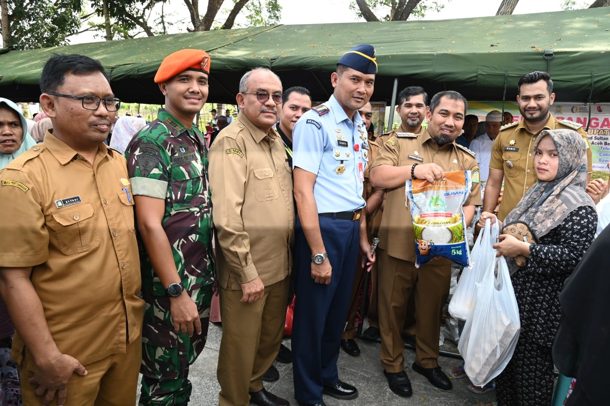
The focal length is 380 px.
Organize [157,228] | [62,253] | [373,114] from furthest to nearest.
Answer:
[373,114], [157,228], [62,253]

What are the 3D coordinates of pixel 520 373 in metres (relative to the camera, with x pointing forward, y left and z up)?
(2.12, -1.21, -0.95)

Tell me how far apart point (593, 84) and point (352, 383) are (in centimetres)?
356

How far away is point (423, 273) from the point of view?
2658 mm

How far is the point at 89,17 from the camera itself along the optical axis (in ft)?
61.2

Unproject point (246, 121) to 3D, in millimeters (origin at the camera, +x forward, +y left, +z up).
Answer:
(2105, 324, 452)

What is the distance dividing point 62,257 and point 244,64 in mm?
4396

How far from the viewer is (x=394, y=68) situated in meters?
4.38

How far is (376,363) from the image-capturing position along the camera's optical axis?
298cm

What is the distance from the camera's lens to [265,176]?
204 centimetres

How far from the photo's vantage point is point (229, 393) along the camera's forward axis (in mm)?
2109

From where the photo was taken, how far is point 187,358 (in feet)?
6.24

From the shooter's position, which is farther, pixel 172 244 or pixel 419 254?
pixel 419 254

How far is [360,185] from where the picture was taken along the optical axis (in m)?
2.37

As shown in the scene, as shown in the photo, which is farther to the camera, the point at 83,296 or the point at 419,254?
the point at 419,254

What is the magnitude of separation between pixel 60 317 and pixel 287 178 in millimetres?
1265

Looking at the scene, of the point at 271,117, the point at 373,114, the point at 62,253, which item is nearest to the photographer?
the point at 62,253

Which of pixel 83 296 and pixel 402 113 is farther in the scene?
pixel 402 113

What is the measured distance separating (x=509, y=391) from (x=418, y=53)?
3.53 metres

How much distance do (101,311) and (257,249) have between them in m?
0.79

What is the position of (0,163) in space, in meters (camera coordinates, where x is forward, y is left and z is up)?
(2.17, 1.75, 0.23)

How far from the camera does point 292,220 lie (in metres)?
2.15

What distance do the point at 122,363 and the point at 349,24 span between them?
271 inches
